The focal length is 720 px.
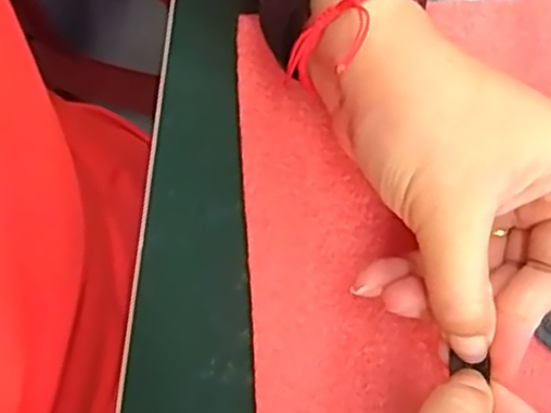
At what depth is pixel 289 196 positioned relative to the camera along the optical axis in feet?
0.903

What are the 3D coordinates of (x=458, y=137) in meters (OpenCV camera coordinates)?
(0.053, -0.020, 0.204)

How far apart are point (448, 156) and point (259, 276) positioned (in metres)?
0.094

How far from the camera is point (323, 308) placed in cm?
26.3

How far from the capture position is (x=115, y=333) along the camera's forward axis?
352 millimetres

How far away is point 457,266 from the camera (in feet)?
0.668

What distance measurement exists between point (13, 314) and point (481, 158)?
0.540 ft

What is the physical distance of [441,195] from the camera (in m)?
0.202

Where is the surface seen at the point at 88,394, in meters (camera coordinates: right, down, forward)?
(-0.085, 0.086, 0.339)

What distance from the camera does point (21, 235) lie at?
0.836ft

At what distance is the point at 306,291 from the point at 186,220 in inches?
2.24

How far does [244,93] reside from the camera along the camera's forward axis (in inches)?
11.26

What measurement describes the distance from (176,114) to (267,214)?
60 mm

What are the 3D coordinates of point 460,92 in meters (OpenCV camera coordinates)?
(0.054, -0.034, 0.208)

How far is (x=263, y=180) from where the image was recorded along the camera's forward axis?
277 mm

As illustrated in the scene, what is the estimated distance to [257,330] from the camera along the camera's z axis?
26.1 cm

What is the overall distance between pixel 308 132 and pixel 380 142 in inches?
2.88
